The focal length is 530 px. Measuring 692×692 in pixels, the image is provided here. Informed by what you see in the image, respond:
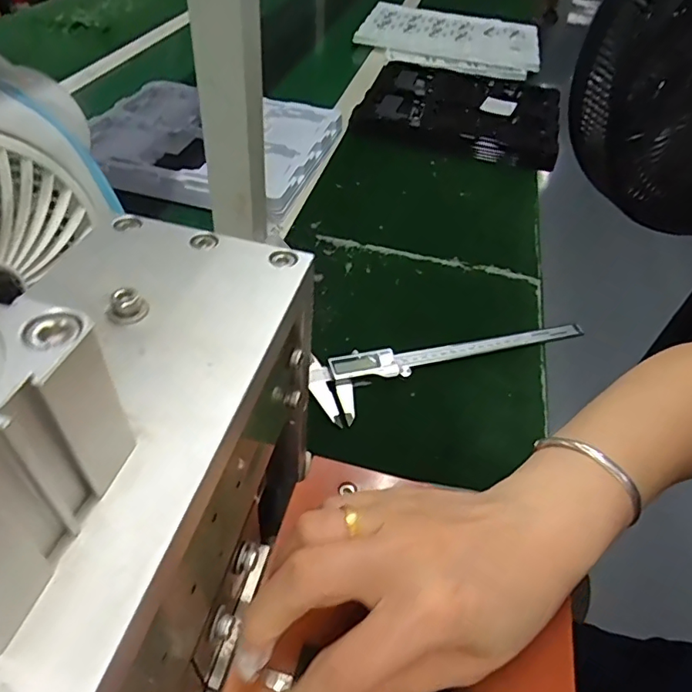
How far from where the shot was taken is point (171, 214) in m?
0.639

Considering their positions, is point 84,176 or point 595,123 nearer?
point 84,176

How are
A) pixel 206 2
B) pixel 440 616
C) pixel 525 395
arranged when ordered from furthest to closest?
1. pixel 525 395
2. pixel 206 2
3. pixel 440 616

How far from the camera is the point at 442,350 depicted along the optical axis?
498 mm

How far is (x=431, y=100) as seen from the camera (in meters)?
0.847

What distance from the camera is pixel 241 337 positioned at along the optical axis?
15.7 centimetres

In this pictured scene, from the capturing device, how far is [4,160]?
29.9cm

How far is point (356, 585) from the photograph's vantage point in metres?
0.186

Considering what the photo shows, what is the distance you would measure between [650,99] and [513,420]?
0.319 metres

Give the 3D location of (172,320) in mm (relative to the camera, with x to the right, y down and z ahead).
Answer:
(-53, -8, 160)

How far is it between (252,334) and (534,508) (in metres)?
0.152

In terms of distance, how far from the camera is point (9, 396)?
8.7 centimetres

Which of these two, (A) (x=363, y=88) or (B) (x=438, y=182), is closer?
(B) (x=438, y=182)

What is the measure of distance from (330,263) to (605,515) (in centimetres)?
40.9

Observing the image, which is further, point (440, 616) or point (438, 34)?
point (438, 34)

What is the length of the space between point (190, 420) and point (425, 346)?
389 millimetres

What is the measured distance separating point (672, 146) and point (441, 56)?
692mm

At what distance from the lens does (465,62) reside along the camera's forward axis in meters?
1.028

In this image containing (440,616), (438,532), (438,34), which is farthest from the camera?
(438,34)

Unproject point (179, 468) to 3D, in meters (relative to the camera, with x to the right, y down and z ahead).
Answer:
(-0.040, 0.029, 0.126)

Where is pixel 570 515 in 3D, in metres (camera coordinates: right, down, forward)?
(0.098, 0.074, 0.229)

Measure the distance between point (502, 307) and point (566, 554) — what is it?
1.201 feet

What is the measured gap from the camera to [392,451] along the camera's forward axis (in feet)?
1.367
